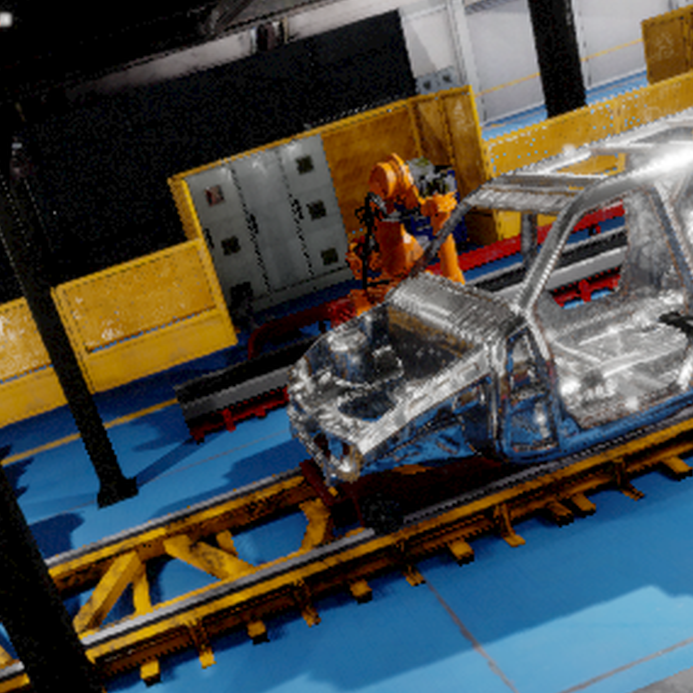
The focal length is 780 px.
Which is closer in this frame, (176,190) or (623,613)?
(623,613)

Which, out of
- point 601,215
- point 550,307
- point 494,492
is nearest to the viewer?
point 494,492

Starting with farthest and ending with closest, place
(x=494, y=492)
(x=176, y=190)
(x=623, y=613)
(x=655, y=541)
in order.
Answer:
(x=176, y=190) > (x=494, y=492) > (x=655, y=541) > (x=623, y=613)

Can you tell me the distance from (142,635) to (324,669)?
3.59 feet

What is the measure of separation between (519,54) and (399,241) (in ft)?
76.6

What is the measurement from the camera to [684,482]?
16.3ft

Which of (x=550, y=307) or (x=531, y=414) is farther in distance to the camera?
(x=550, y=307)

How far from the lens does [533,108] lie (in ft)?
94.3

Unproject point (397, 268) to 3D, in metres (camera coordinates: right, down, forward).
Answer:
(0.43, -0.72, 7.62)

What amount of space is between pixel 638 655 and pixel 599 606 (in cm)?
38

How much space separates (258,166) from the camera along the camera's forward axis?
11335 mm

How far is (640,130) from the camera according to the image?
19.9ft

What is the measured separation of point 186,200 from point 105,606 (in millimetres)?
6579

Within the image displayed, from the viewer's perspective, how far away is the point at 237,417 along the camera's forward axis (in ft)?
25.1

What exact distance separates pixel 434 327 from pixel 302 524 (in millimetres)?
1695

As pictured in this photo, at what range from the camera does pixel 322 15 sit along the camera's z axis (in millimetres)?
6652

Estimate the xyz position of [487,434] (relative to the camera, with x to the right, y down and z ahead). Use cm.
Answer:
(78, 52, 461)

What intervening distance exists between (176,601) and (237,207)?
769cm

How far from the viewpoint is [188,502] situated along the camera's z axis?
631 centimetres

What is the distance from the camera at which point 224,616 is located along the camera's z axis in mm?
4558

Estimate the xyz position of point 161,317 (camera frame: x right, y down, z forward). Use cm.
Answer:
(-249, -37, 1009)

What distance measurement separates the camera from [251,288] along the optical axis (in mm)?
11691

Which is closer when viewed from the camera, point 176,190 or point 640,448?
point 640,448
